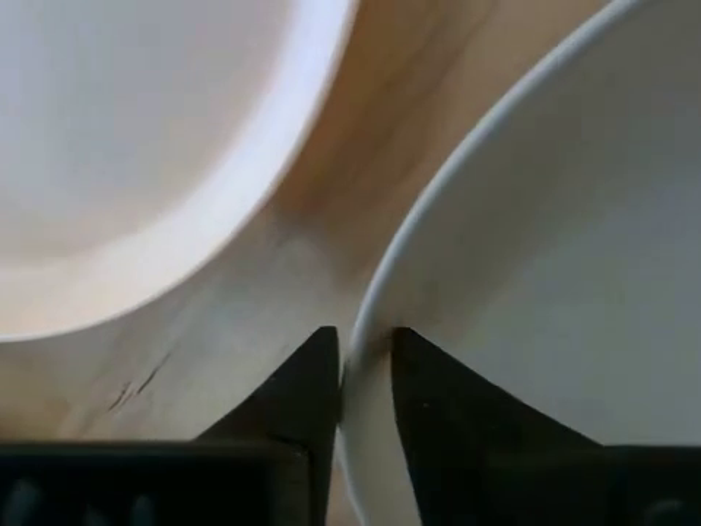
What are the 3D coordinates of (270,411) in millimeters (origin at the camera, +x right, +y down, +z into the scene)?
(-11, 21, 66)

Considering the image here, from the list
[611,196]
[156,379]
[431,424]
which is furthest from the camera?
[156,379]

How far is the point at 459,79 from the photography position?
9.9 centimetres

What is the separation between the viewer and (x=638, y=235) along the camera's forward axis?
0.11m

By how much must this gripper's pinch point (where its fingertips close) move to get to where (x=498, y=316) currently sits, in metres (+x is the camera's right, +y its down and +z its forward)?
(0.031, -0.007, 0.005)

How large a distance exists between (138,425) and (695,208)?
0.16 metres

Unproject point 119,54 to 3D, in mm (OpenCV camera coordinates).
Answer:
(-49, -44, 97)

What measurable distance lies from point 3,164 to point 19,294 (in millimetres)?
32

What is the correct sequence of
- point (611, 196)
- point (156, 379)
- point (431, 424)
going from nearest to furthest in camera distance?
point (431, 424) → point (611, 196) → point (156, 379)

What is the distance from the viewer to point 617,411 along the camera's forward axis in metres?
0.13

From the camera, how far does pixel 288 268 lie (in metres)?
0.12

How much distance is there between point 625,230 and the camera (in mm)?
106

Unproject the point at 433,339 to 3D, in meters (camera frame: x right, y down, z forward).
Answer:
(0.019, 0.018, 0.111)

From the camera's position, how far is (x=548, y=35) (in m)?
0.10

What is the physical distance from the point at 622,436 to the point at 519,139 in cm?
9.4

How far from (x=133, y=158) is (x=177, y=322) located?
0.05m

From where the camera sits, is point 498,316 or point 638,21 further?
point 498,316

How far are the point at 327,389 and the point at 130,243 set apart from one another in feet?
0.22

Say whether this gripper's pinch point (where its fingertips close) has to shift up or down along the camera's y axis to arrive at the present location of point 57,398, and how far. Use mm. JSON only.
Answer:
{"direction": "down", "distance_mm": 22}

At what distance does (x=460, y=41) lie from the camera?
96 mm

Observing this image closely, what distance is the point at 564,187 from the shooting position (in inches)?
3.88

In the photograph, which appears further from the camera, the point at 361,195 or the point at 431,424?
the point at 361,195

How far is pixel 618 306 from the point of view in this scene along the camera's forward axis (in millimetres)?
115

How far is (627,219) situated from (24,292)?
14.3 centimetres

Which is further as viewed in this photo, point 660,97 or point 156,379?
point 156,379

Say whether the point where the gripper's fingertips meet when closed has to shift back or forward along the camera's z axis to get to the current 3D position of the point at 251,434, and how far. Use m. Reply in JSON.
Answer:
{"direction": "back", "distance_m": 0.050}

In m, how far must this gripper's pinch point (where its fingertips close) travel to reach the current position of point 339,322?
0.02
